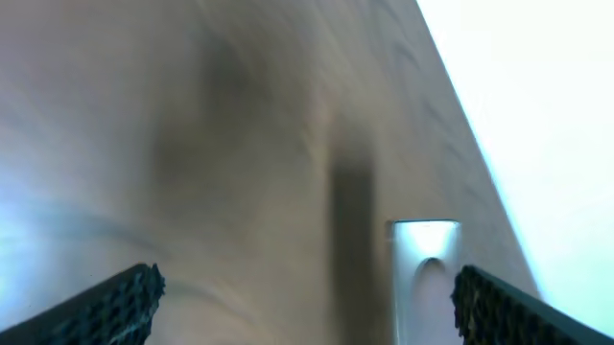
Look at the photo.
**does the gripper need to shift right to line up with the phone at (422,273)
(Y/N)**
Y.

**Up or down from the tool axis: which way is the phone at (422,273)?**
It's down in the gripper's frame.

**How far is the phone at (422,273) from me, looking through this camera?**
22.8 centimeters from the camera.

